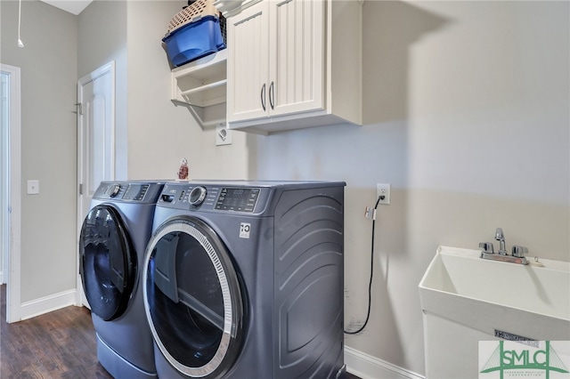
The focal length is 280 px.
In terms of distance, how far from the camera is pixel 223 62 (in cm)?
201

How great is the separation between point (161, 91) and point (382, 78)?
167 cm

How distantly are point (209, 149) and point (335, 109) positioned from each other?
138 cm

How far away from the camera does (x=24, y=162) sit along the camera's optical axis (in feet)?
7.49

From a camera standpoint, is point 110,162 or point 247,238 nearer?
point 247,238

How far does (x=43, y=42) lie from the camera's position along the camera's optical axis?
2385 mm

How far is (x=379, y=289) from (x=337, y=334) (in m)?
0.33

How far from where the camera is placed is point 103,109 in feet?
7.58

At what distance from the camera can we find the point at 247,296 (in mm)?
1000

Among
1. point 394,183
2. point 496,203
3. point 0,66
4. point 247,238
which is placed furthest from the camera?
point 0,66

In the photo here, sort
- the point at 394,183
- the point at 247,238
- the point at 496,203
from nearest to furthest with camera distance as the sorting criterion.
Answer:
the point at 247,238, the point at 496,203, the point at 394,183

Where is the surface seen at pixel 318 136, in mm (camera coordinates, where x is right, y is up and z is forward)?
(210, 333, 1778)

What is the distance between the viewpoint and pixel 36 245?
237 centimetres

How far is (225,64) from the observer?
2.04 m

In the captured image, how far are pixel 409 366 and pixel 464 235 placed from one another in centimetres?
75

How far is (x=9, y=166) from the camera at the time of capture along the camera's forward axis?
221 cm

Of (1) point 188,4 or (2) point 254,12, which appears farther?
(1) point 188,4

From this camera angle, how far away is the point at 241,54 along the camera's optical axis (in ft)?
5.29

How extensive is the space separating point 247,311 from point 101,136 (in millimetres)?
2103

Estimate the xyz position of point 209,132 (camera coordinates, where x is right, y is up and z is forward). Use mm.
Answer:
(-650, 496, 2443)

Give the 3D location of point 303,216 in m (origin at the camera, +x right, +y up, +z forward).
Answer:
(0.08, -0.12, 1.22)

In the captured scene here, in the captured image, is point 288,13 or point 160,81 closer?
point 288,13

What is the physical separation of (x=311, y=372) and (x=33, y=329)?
7.25 ft
